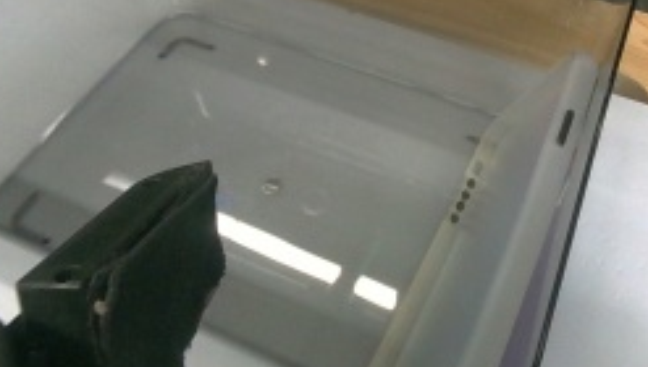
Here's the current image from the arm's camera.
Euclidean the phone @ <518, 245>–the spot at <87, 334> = 20.2 centimeters
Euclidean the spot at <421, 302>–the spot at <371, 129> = 9.0 centimeters
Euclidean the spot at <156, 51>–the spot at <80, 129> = 5.8 centimeters
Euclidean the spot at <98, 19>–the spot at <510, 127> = 20.8 centimeters
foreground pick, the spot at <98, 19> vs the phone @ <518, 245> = The phone @ <518, 245>
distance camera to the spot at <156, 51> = 31.3 centimeters
